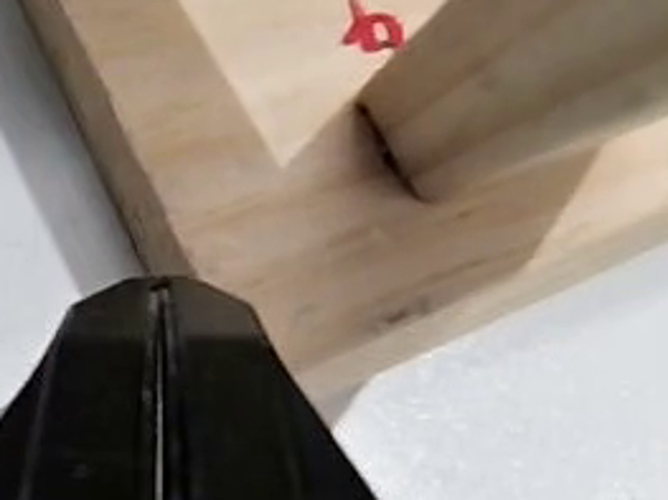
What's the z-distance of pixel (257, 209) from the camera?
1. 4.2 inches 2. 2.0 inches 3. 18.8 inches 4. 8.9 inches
1
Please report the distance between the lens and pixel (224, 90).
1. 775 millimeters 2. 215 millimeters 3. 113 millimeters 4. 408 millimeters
3
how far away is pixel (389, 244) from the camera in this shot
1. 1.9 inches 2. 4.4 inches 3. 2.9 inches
2
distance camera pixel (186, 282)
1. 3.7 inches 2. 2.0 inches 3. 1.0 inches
1
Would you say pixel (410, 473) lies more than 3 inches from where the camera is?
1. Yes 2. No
1
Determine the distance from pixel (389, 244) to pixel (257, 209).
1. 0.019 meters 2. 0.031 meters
1
